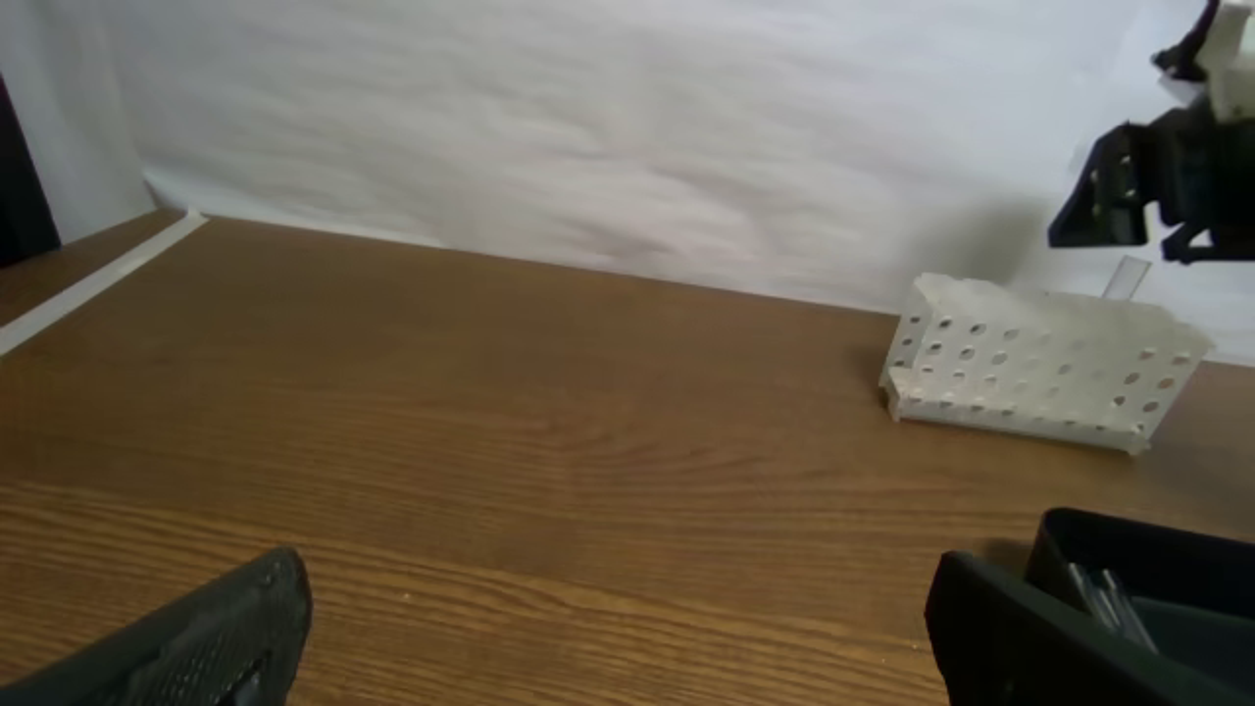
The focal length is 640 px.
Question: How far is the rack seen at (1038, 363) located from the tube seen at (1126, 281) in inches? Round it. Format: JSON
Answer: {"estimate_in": 9}

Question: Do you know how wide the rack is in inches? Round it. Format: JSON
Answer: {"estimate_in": 4}

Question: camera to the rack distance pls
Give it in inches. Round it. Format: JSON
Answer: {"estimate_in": 17}

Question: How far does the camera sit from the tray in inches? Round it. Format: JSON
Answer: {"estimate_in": 13}

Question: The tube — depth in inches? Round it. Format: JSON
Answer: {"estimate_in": 22}

